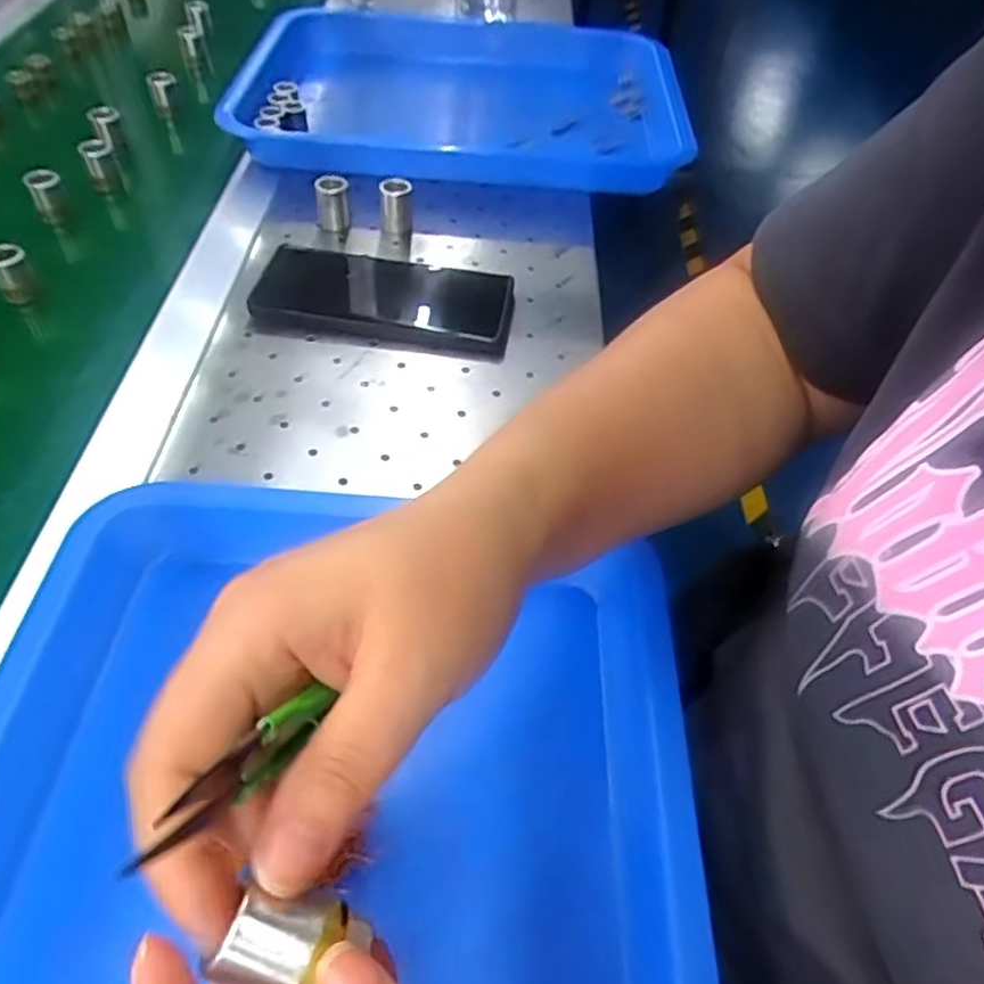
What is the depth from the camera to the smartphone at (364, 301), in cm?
48.8
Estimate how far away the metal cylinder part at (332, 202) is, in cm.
54.3
